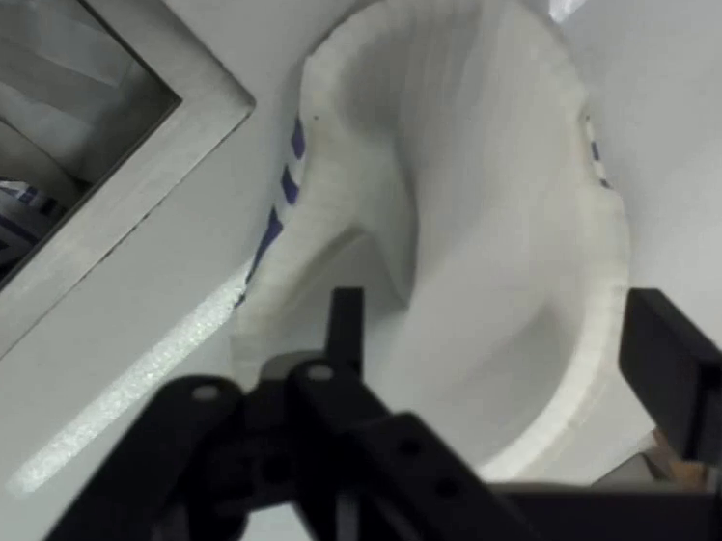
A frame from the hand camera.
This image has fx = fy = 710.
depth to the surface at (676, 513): 4 in.
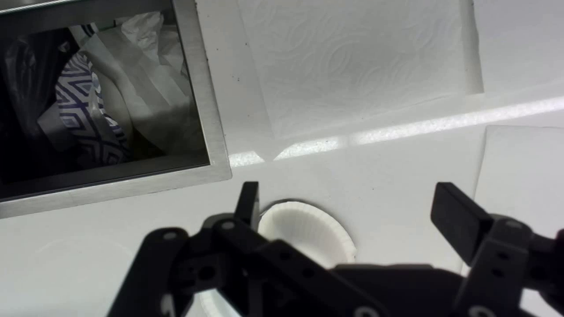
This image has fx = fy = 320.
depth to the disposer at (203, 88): 11 in.
